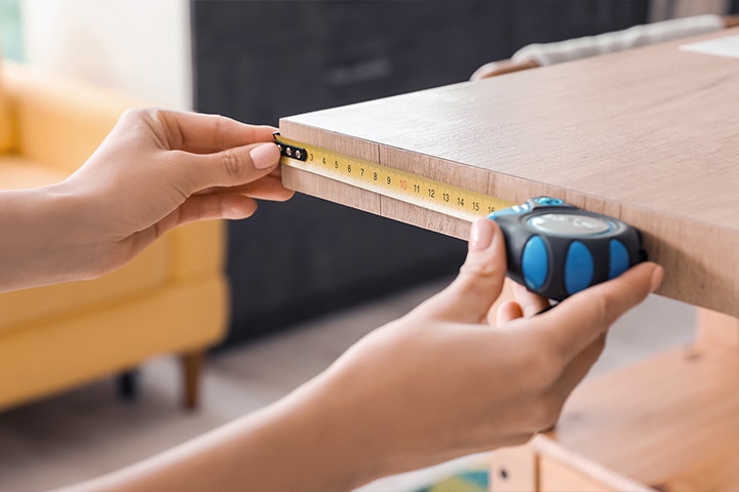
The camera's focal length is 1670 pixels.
Which thing is bigger actually, the drawer handle or the wooden furniture leg located at <191, 377>?
1) the drawer handle
2) the wooden furniture leg
=> 1
Q: distance between the wooden furniture leg located at <191, 377> and the drawer handle located at <358, 72>?
1) 0.5 meters
2) 0.3 meters
3) 0.2 meters
4) 0.9 meters
=> 4
